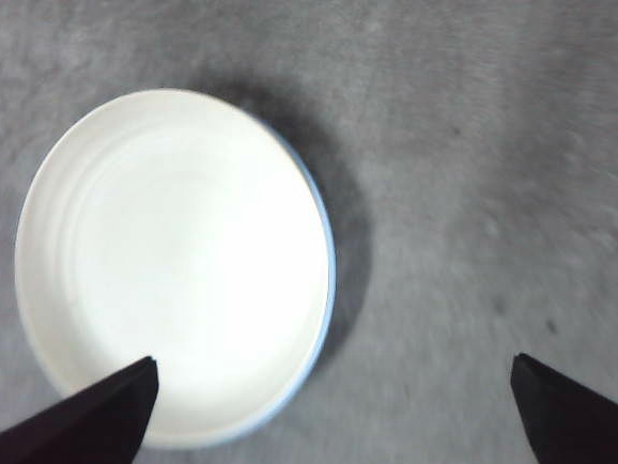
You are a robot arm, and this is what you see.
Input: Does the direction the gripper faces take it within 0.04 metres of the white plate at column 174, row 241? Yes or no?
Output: no
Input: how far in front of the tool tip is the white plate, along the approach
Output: To be level with the white plate, the gripper must still advance 0.175 metres.
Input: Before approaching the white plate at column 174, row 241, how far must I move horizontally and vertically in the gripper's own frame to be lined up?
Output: In gripper coordinates, pointing the fingers straight at the white plate at column 174, row 241 calls for a shift of 0.098 metres to the left and 0.027 metres down.
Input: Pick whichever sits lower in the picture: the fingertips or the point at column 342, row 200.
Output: In the picture, the fingertips appear lower than the point at column 342, row 200.
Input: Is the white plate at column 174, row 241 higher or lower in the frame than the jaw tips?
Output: In the frame, the white plate at column 174, row 241 appears higher than the jaw tips.
